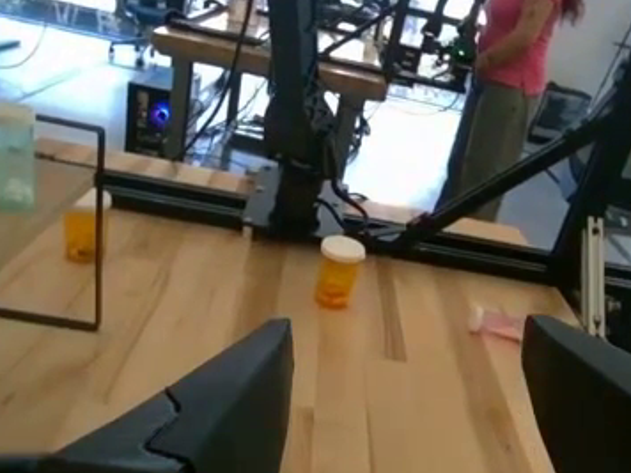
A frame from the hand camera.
(1) Compute the depth of the point at (9, 68) in camera coordinates. Round it.
Solution: 152 inches
(2) Is the point at (61, 367) located more distant from the camera compared to the point at (302, 201)? (Y/N)
Solution: N
(3) If I'm looking through this camera, how far away is the point at (502, 367)? Round it.
Solution: 22 inches
